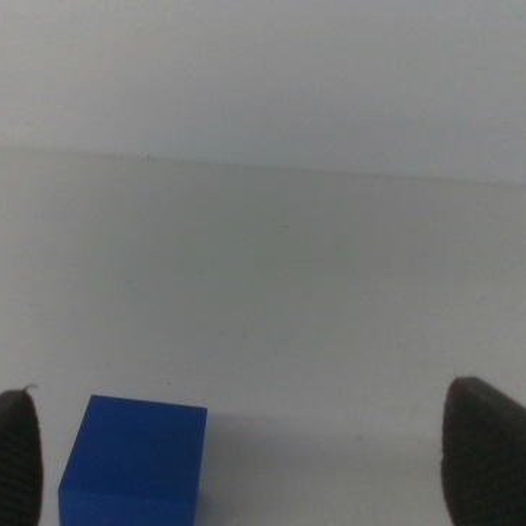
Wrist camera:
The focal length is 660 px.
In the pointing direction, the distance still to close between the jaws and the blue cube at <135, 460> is 11.1 cm.
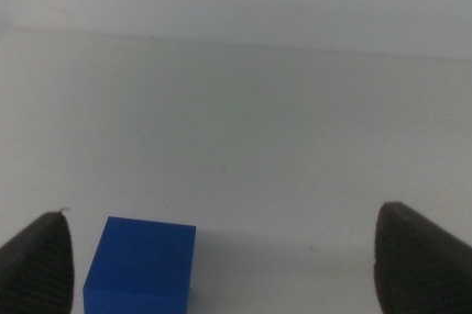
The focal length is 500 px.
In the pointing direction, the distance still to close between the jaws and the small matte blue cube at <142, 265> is 11.1 cm.
